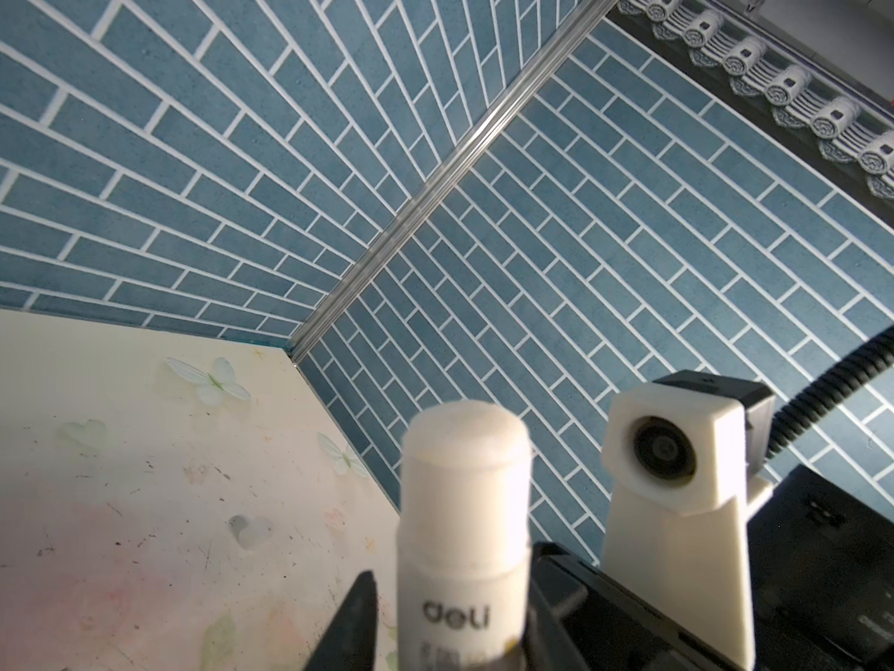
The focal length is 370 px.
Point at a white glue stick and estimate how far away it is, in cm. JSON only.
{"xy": [466, 462], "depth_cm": 6.8}
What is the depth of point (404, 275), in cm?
76.0
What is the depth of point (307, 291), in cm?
72.4
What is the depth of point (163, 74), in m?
0.349
